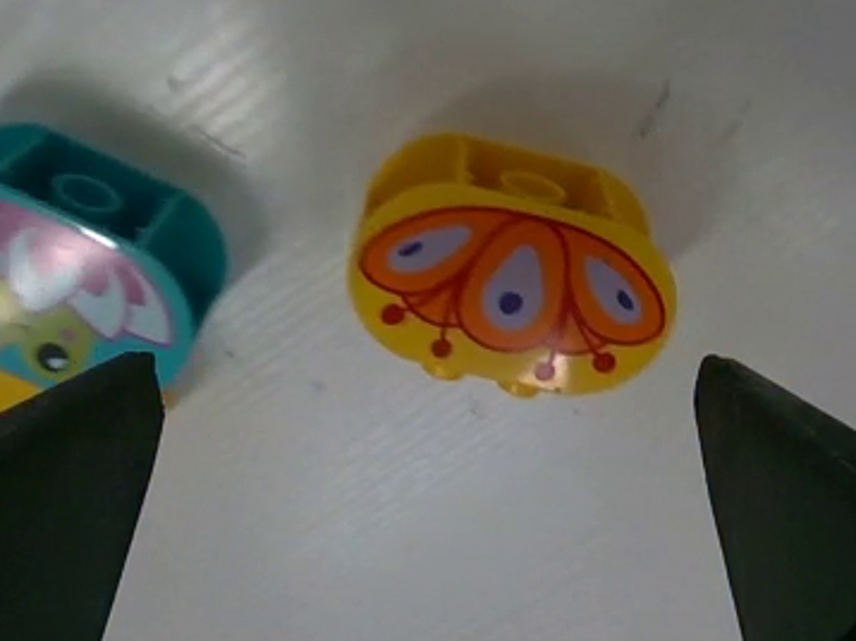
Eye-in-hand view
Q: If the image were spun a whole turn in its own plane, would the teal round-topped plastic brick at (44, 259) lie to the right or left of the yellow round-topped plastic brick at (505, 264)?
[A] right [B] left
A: [B] left
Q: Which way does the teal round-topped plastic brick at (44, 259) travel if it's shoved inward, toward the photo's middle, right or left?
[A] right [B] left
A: [A] right
